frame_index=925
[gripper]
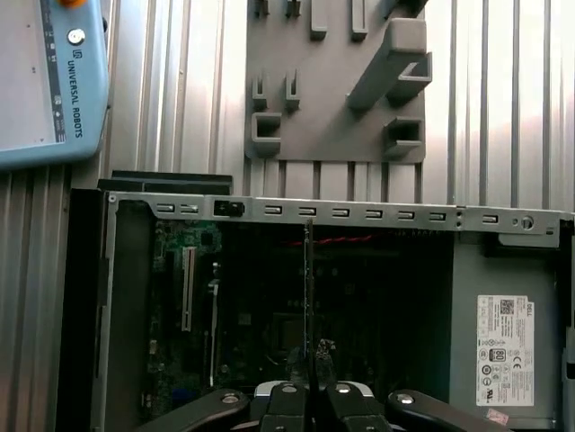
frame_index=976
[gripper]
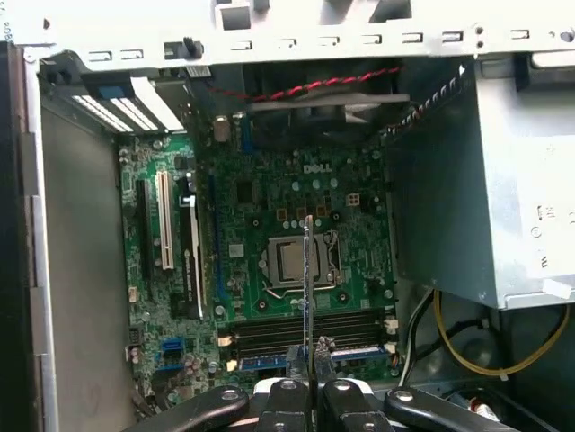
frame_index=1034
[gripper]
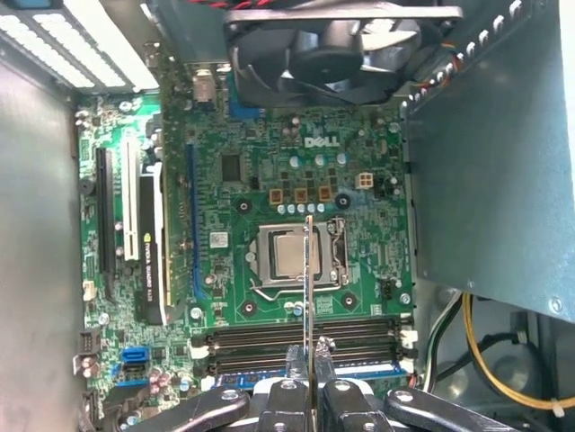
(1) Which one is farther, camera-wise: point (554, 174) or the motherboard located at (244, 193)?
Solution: motherboard located at (244, 193)
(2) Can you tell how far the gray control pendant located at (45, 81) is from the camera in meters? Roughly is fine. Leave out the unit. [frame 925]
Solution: 0.36
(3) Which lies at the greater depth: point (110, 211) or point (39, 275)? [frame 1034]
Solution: point (110, 211)
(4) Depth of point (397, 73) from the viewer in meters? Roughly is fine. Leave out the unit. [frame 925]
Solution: 0.31
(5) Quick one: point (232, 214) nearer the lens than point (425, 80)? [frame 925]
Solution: Yes.
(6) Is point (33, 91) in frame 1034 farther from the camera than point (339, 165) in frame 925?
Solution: No.
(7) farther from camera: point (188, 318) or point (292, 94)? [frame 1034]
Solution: point (188, 318)
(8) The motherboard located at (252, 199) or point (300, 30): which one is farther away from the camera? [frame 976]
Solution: motherboard located at (252, 199)
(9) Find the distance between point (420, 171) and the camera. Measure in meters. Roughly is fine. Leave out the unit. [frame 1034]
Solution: 0.27
